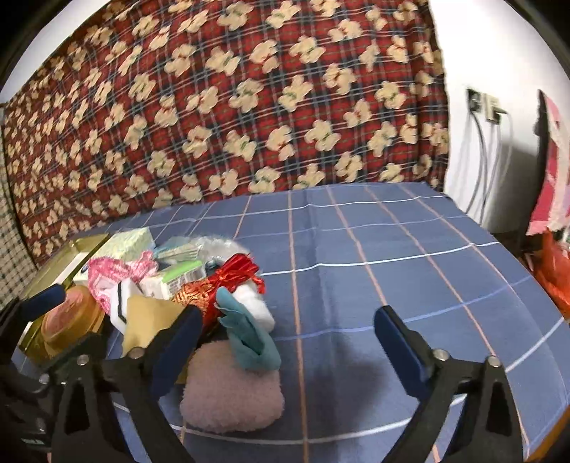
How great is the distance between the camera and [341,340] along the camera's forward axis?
170mm

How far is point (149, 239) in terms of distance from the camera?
0.299 meters

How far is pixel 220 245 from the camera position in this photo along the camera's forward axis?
0.254m

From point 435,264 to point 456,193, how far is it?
1.530 ft

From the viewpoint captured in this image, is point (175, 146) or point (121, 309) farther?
point (175, 146)

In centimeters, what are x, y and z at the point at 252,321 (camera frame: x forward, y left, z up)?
(12.3, 2.1, -4.5)

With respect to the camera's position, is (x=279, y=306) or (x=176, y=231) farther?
(x=176, y=231)

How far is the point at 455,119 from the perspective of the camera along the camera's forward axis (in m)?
0.394

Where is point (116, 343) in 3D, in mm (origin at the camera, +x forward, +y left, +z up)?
(171, 192, -110)

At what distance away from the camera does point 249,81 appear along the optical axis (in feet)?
1.175

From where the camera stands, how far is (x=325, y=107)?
40.1 centimetres

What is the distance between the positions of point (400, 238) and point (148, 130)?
55.9cm

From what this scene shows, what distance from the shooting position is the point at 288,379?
0.145 m

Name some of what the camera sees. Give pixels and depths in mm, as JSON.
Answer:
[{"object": "pink puff", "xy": [231, 399], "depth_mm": 107}, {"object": "blue tablecloth", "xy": [392, 270], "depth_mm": 236}]

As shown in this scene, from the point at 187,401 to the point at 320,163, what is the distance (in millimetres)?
491

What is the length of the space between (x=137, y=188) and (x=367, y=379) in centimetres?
61.3

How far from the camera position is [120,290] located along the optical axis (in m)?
0.165

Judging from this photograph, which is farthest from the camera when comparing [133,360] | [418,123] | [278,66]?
[418,123]
